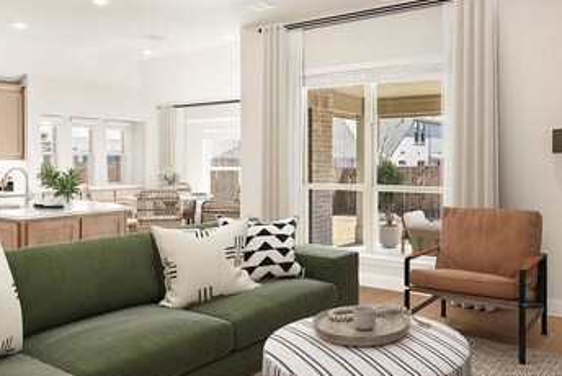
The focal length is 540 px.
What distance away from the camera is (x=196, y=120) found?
9002mm

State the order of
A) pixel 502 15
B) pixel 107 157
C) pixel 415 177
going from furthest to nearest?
pixel 107 157 > pixel 415 177 > pixel 502 15

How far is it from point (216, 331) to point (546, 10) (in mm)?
3441

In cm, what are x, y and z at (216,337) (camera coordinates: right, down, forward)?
(-31, 72, 267)

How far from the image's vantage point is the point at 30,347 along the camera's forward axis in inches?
94.7

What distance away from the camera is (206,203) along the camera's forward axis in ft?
25.5

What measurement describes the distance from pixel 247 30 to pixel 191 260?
11.7 ft

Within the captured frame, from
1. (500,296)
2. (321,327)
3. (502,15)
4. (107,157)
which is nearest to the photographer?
(321,327)

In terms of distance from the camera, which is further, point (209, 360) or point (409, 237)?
point (409, 237)

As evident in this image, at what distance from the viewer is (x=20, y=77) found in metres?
7.57

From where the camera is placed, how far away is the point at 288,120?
5.55m

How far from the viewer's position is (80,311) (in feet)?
9.10

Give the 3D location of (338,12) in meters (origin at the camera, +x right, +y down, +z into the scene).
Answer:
(0.58, -1.74, 5.24)

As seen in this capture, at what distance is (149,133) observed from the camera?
29.8 ft

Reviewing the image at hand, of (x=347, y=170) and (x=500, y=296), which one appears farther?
(x=347, y=170)

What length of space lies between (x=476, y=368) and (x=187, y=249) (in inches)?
70.1

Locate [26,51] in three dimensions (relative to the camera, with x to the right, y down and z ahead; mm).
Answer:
(-3330, -1804, 7208)

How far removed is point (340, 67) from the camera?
17.3 ft

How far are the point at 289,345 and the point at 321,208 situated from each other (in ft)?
11.2

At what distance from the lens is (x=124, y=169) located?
9182 mm

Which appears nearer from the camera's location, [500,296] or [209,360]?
[209,360]

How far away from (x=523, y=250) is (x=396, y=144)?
1.81m

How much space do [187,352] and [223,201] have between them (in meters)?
5.16
